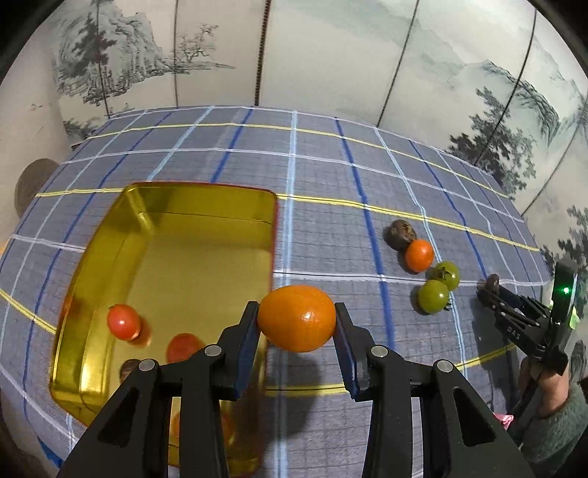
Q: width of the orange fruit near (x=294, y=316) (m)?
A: The orange fruit near (x=294, y=316) has a width of 0.037m.
